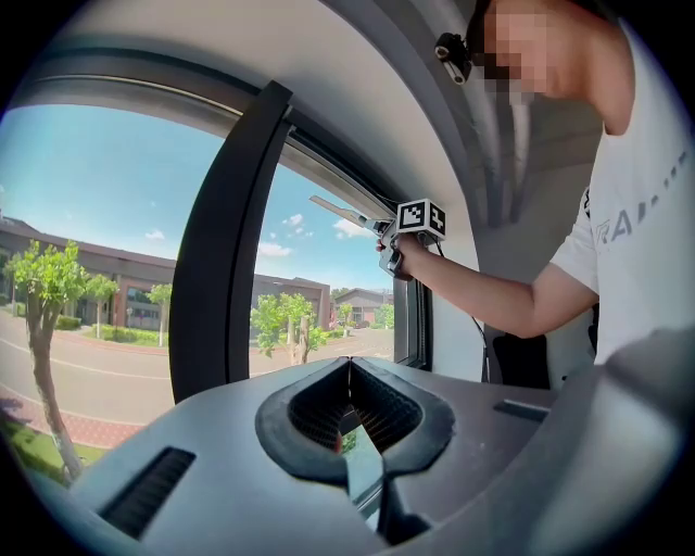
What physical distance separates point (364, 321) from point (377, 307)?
10.9 centimetres

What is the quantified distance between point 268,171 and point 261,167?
0.070 ft

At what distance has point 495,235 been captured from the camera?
1.373 metres

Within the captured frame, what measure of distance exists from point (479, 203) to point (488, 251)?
56.6cm

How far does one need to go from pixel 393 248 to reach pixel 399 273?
0.056 meters

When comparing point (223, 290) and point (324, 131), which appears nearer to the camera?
point (223, 290)

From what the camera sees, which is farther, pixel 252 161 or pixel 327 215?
pixel 327 215

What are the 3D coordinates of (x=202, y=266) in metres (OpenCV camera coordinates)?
(-0.210, -0.014, 0.188)

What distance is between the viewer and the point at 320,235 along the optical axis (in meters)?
0.528

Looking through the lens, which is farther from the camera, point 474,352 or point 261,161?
point 474,352

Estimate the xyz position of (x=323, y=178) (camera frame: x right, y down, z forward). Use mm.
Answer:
(-97, -350, 531)

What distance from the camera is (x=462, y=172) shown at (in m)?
0.855

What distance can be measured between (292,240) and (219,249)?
9.76 inches

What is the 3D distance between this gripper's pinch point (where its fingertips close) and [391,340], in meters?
0.801

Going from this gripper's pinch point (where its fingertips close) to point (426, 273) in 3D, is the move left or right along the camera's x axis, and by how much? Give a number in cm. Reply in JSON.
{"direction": "right", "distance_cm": 14.4}

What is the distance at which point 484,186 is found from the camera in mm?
922

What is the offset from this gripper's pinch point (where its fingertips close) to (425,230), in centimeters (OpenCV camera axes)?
(12.9, -13.8, 17.1)

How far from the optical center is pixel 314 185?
512mm

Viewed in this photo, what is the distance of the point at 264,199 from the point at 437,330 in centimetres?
92.2

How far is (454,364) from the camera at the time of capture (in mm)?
695

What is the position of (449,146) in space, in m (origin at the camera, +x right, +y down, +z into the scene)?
(0.549, -0.729, 0.688)

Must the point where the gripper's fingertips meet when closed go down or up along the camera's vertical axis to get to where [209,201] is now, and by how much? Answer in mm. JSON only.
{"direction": "up", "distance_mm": 172}

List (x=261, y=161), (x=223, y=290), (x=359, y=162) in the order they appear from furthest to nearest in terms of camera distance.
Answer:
(x=359, y=162), (x=261, y=161), (x=223, y=290)

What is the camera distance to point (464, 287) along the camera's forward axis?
0.897 ft

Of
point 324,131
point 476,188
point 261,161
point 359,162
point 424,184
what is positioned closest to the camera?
point 261,161

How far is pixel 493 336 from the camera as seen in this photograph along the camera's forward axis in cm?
117.4

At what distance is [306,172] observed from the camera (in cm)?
48.4
